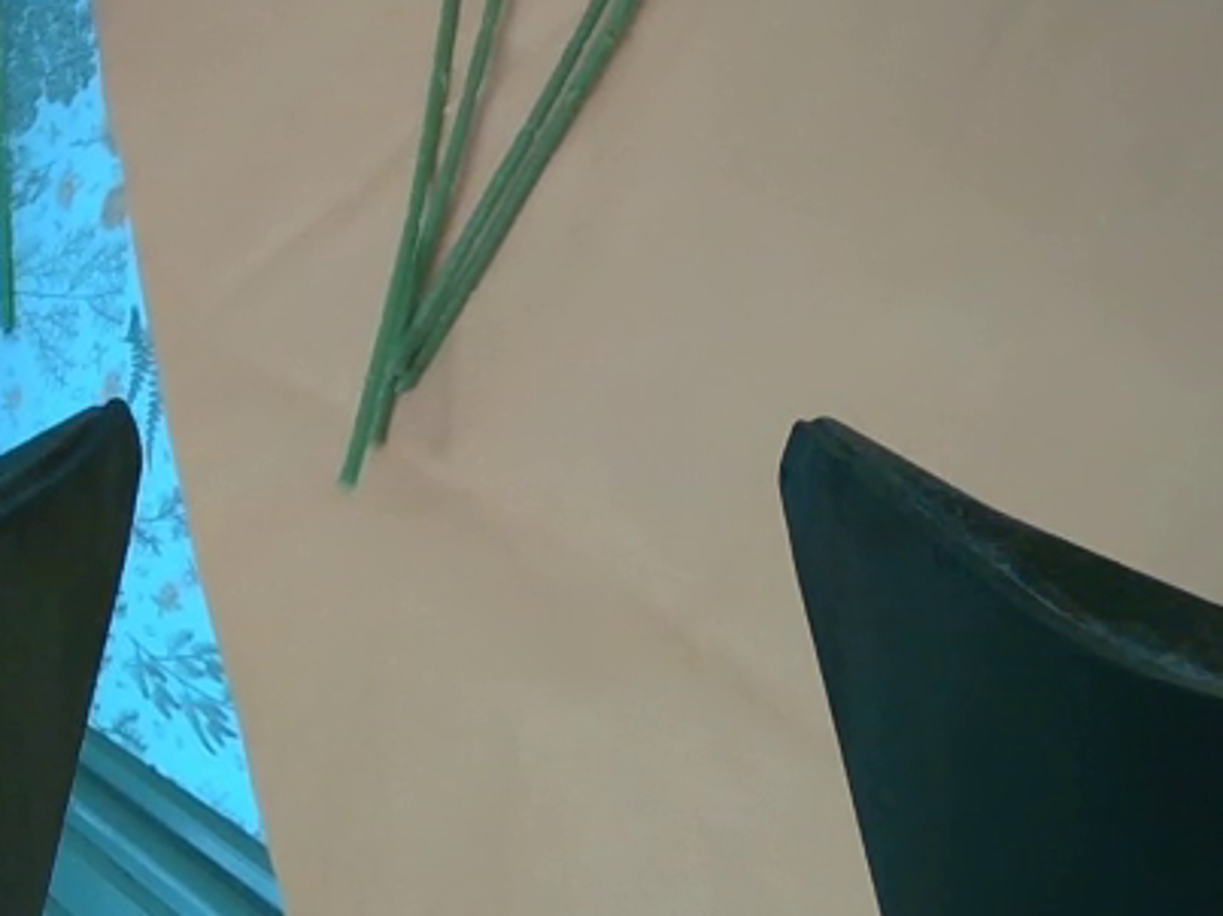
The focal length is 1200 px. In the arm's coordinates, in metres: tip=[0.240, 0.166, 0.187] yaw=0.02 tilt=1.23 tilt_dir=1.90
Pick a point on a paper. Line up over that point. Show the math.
Paper: at (999, 147)
Where the gripper would land: (951, 510)
Offset right in the picture: about 0.020 m
Offset up in the picture: about 0.085 m
Picture right, in the arm's axes = (cos(yaw), sin(yaw)) = (cos(0.02), sin(0.02)) = (1.000, 0.020)
Picture up, in the arm's axes = (-sin(yaw), cos(yaw)) = (-0.020, 1.000)
Move = offset right * picture right + offset up * picture up = 0.020 * (1.000, 0.020) + 0.085 * (-0.020, 1.000) = (0.018, 0.085) m
Goal = tip + move = (0.240, 0.166) + (0.018, 0.085) = (0.258, 0.251) m
Length of the move = sqrt(0.018^2 + 0.085^2) = 0.087 m
Lined up before moving (within 0.02 m)? 0.087 >= 0.02, so no
